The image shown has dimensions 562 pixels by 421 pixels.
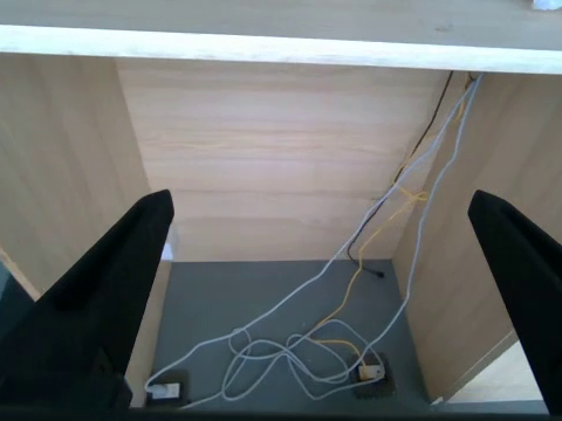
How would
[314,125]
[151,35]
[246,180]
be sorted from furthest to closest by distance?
[246,180] > [314,125] > [151,35]

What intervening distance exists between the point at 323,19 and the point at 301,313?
100.1 cm

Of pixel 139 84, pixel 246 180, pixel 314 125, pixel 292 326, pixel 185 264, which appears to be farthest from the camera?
pixel 185 264

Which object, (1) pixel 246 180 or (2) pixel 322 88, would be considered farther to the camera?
(1) pixel 246 180

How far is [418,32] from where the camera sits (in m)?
0.29

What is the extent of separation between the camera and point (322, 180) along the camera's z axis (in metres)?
1.06

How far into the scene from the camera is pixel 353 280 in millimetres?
1264

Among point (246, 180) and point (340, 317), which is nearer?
point (246, 180)

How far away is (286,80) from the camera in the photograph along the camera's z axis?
85.0 cm

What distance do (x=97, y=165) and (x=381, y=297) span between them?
0.90 metres

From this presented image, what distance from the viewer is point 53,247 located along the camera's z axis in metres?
0.58

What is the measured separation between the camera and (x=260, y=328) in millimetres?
1158

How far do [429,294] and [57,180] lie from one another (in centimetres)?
90.7

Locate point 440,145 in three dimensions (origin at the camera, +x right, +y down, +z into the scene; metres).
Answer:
(0.399, -0.159, 0.968)

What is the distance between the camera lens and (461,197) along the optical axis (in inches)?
35.10

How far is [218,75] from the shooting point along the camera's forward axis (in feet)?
2.74

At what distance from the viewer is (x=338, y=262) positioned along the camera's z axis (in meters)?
1.31

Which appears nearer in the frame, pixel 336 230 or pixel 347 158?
pixel 347 158

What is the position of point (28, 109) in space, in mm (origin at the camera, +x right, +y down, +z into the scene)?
(-326, -131, 529)

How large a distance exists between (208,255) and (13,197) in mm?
798

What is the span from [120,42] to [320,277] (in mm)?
1080

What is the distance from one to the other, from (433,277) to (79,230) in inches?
32.80

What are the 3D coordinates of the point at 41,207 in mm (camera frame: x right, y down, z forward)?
(-326, -3, 554)
